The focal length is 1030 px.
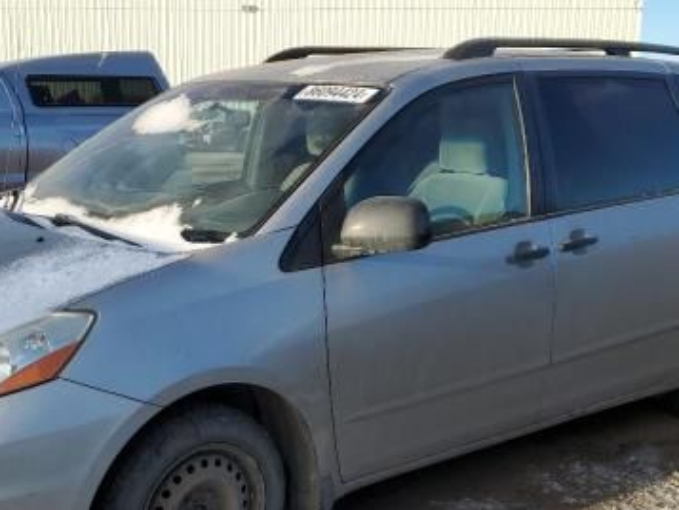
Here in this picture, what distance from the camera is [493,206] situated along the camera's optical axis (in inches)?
155

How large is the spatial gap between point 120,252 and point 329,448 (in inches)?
36.8

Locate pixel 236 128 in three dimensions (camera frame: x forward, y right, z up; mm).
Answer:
(3932, -391, 478)

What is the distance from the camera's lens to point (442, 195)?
3.79 meters

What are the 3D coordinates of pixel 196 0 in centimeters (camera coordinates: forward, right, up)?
(3190, -438, 774)

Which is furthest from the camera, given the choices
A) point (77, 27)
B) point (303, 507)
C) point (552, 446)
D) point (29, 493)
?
point (77, 27)

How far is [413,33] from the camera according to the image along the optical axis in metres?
32.7

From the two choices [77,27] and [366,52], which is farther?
[77,27]

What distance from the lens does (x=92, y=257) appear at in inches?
126

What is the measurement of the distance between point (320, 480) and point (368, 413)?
276 mm

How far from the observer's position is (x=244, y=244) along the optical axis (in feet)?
10.6

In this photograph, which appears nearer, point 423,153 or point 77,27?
point 423,153

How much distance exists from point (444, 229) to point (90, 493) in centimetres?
161

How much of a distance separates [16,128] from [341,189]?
313 inches

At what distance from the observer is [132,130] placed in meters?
4.35

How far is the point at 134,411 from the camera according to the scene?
2.83 metres

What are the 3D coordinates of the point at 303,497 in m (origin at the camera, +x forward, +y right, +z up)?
(3.39, -0.12, -0.81)

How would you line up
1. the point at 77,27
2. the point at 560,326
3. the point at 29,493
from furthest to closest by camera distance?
the point at 77,27 > the point at 560,326 > the point at 29,493

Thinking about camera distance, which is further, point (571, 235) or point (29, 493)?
point (571, 235)

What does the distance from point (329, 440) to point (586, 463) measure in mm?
1694

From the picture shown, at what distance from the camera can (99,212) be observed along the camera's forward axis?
3.73 meters

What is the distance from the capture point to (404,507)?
4053mm

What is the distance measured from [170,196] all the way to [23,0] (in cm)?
3026
